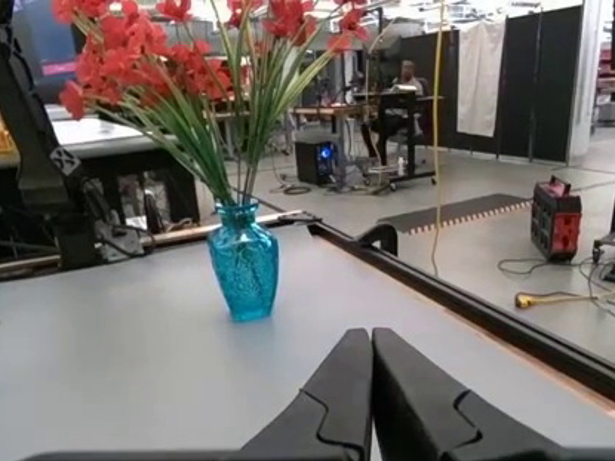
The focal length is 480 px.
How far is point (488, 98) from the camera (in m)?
6.268
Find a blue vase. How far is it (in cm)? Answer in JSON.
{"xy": [245, 245], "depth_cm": 51.9}
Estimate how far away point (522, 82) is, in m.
5.967
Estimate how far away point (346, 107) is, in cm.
564.8
